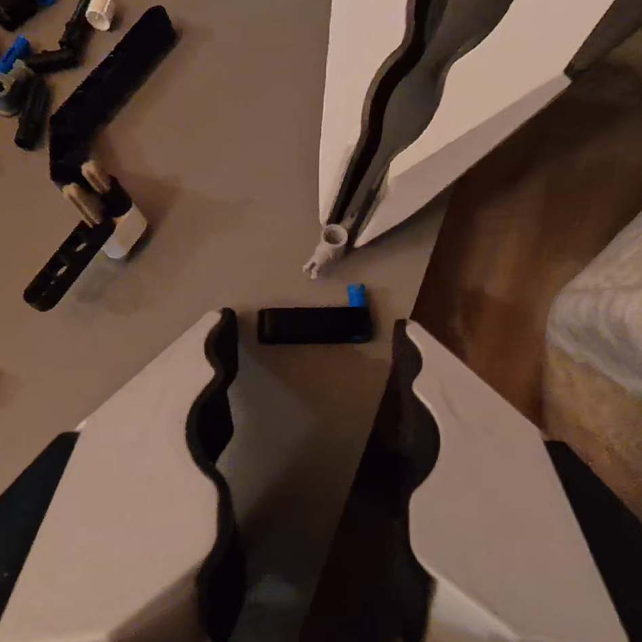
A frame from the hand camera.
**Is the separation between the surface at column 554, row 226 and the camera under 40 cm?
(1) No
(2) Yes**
2

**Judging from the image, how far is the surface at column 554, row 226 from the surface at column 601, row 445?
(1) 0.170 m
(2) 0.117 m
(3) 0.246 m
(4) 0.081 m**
4

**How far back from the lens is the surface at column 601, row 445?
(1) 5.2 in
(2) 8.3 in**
1

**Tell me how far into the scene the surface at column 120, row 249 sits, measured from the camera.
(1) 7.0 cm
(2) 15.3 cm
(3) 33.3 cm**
2

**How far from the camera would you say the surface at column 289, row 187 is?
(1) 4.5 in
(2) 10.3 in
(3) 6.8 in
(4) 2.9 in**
3

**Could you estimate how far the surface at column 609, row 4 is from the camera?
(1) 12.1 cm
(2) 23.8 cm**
1

